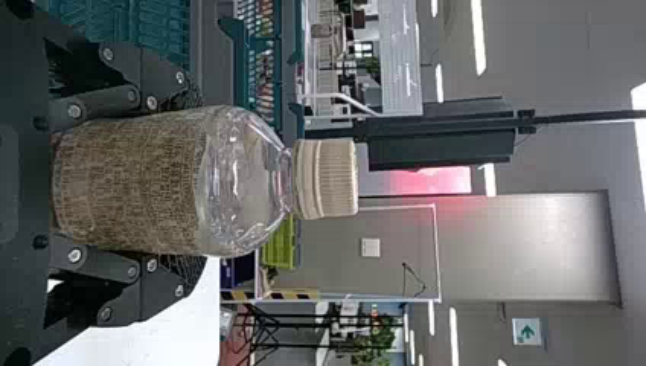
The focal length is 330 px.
Prompt: Could you check which is nearer to the camera, pixel <378, 138> or pixel <124, 343>? Tell me briefly.
Response: Pixel <124, 343> is closest.

Prompt: Does the camera see pixel <534, 19> at a greater distance than pixel <380, 266>? True or false?
Response: true

Prompt: What is the distance between pixel <526, 226> and pixel <380, 266>, measured point to point? I need it in meters. Tell me briefly.
Response: About 1.01 m.

Prompt: How far away from the viewer does pixel <608, 276> sit? I need it in meters. Tell me briefly.
Response: Around 2.08 m.

